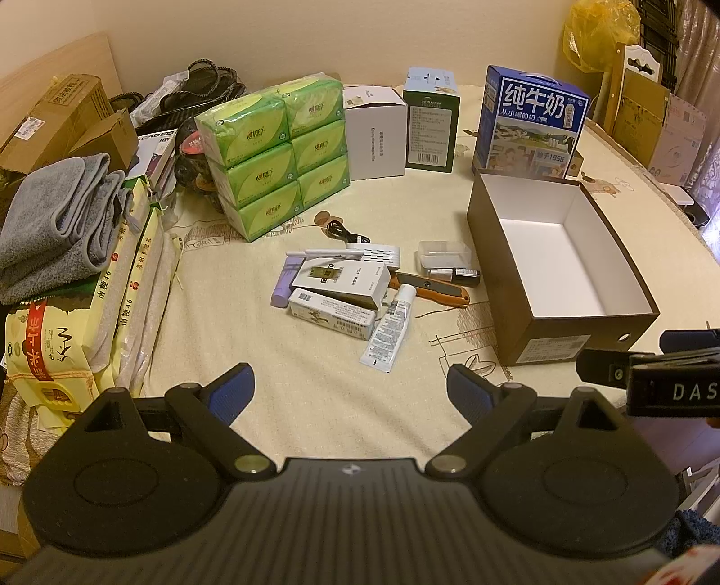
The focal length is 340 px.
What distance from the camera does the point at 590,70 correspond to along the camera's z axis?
0.980 meters

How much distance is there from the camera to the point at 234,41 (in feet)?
3.205

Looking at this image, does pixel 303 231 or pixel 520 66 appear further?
pixel 520 66

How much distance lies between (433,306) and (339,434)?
9.56 inches

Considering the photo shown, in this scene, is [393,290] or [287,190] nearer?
[393,290]

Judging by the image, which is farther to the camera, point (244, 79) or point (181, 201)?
point (244, 79)

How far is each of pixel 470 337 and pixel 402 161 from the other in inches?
17.60

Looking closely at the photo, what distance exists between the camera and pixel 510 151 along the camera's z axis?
64.5 cm

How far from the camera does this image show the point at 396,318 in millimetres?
486

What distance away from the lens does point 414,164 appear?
30.35 inches

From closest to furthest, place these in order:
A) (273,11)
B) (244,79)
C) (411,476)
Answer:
(411,476), (273,11), (244,79)

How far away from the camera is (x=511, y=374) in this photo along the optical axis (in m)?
0.429

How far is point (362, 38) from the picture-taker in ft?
3.458

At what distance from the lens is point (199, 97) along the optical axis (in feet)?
2.709

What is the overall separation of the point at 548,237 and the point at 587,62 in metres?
1.150

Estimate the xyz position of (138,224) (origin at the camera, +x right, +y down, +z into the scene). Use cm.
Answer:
(-33.3, -9.6, 44.6)

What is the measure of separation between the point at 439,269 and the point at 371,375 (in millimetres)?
212

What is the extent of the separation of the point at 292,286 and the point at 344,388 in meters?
0.176

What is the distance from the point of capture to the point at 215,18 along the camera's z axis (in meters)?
0.883

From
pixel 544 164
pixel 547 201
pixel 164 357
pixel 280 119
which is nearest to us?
pixel 164 357

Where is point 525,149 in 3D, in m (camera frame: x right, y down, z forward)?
(0.391, -0.305, 0.634)

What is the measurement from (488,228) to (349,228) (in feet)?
0.857

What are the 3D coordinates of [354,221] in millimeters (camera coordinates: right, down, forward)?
(8, -127, 654)
